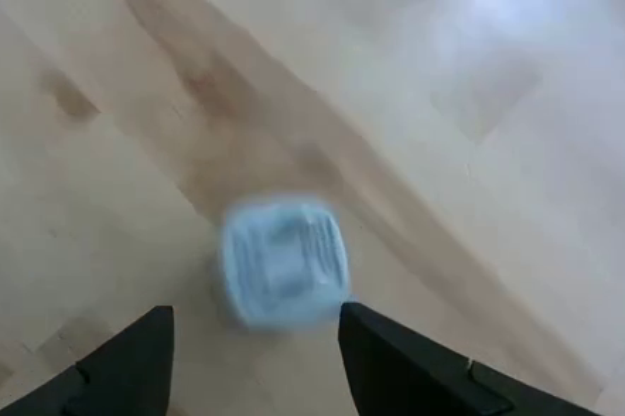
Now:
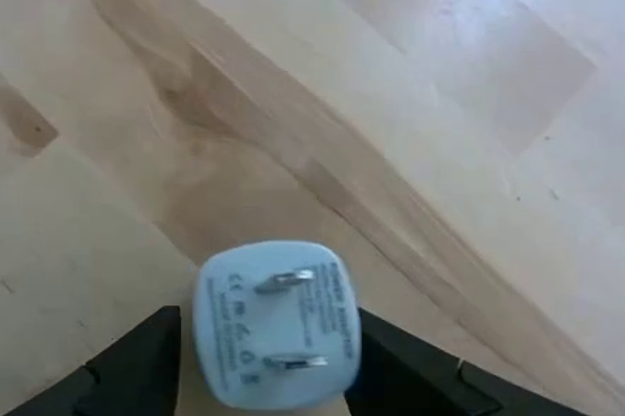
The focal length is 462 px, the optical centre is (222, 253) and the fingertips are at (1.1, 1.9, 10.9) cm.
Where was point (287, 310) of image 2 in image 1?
[293, 254]
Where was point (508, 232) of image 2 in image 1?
[467, 207]
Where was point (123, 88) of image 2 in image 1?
[152, 76]
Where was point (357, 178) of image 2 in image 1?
[344, 159]
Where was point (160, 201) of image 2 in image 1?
[182, 170]
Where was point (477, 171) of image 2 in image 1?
[443, 156]
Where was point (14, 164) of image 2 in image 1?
[62, 135]
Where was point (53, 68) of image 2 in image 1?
[95, 57]
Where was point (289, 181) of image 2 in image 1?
[287, 158]
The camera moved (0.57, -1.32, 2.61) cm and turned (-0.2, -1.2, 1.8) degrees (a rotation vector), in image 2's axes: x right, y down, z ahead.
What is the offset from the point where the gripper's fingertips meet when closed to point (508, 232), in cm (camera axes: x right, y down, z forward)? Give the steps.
In image 1: (467, 207)
Lens distortion: small
Without the rotation = (467, 207) rotated by (0.2, 1.2, -1.8) degrees = (478, 197)
Shift in y = 197 − 232 = -35 px
Pixels from centre = 197 − 253 = -56 px
Depth = (focal length × move down − pixels from centre × move ahead) ÷ shift = (462 × (-1.32) − (-56) × 2.61) ÷ (-35) = (-609.84 − (-146.16)) ÷ (-35) = -463.68 ÷ (-35) = 13.2 cm
Right of the camera = (x − centre x) × depth ÷ focal length = (508 − 222) × 13.2 ÷ 462 = 8.2 cm
Down from the camera = (y − centre y) × depth ÷ focal length = (232 − 253) × 13.2 ÷ 462 = -0.6 cm
From the fingertips = (right, down, depth) − fingertips = (8.2, -0.6, 13.2) − (1.1, 1.9, 10.9) = (7.1, -2.5, 2.3) cm
Between the fingers? no
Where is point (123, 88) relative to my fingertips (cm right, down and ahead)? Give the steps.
In image 1: (152, 76)
Lens distortion: small
Without the rotation = (152, 76) rotated by (0.2, 1.2, -1.8) degrees = (156, 77)
Shift in x = 156 − 123 = 33 px
Pixels from centre = 156 − 222 = -66 px
Depth = (focal length × move right − pixels from centre × move ahead) ÷ shift = (462 × 0.57 − (-66) × 2.61) ÷ 33 = (263.34 − (-172.26)) ÷ 33 = 435.6 ÷ 33 = 13.2 cm
Right of the camera = (x − centre x) × depth ÷ focal length = (123 − 222) × 13.2 ÷ 462 = -2.8 cm
Down from the camera = (y − centre y) × depth ÷ focal length = (88 − 253) × 13.2 ÷ 462 = -4.7 cm
From the fingertips = (right, down, depth) − fingertips = (-2.8, -4.7, 13.2) − (1.1, 1.9, 10.9) = (-3.9, -6.6, 2.3) cm
Between the fingers? no
